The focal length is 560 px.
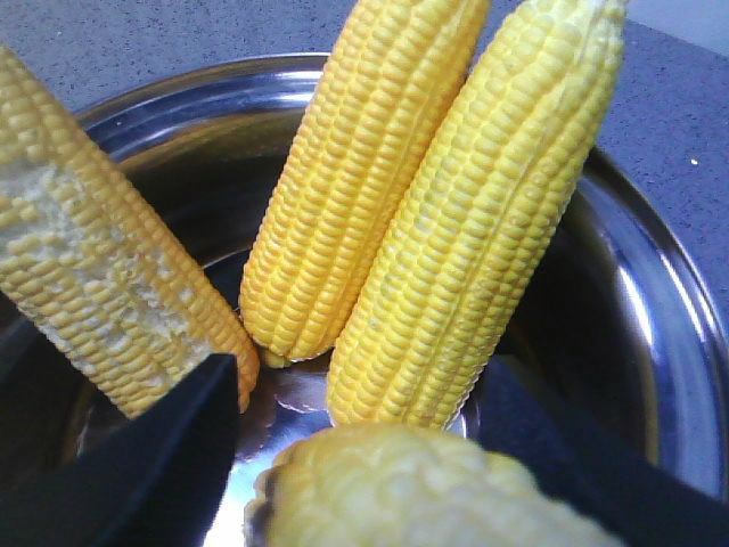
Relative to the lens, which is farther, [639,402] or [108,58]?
[108,58]

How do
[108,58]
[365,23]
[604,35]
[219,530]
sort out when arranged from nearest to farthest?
1. [604,35]
2. [365,23]
3. [219,530]
4. [108,58]

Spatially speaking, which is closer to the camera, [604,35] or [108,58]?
[604,35]

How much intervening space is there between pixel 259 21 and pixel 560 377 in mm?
403

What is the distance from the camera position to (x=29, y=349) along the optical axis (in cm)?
19.7

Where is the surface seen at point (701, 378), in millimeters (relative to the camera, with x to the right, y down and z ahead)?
(87, 32, 147)

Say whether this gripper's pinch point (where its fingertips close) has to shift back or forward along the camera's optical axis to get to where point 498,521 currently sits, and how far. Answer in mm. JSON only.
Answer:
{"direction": "back", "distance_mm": 35}

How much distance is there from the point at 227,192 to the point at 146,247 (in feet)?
0.241

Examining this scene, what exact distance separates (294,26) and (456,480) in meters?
0.459

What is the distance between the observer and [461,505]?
7.5cm

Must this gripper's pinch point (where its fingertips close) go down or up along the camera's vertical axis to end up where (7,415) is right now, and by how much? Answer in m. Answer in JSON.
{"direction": "down", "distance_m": 0.023}

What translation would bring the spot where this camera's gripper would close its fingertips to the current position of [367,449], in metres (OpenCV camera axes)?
(0.000, 0.001, -0.029)

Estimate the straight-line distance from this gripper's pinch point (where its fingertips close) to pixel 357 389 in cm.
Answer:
7.1

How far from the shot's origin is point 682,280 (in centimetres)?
16.4

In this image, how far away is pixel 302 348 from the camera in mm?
211

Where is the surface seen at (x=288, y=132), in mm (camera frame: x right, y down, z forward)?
(-31, -51, 232)

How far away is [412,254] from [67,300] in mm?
103

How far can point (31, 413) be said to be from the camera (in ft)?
0.646

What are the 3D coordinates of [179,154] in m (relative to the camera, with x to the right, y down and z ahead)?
(-0.074, -0.040, 0.224)

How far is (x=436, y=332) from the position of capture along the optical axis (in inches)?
6.88

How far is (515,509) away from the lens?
0.088 metres

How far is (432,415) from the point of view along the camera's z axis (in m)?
0.187

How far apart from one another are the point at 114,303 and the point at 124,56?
350mm

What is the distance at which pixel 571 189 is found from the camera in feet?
0.566

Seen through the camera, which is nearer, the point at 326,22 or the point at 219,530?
the point at 219,530

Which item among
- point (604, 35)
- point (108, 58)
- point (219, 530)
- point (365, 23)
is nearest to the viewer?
point (604, 35)

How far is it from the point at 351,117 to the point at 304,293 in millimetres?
63
